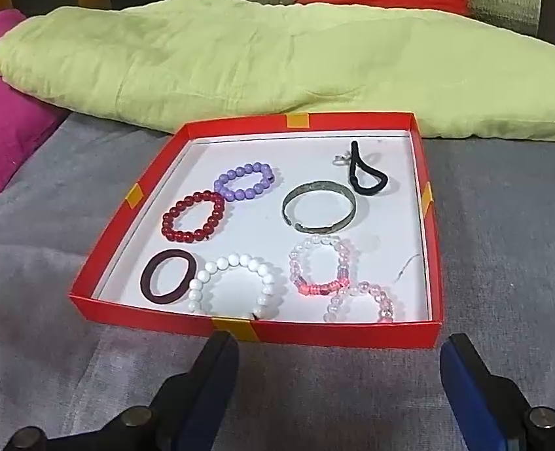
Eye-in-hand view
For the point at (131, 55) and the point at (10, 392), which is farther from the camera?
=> The point at (131, 55)
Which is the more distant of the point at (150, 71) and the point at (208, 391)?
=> The point at (150, 71)
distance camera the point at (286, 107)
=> 17.7 inches
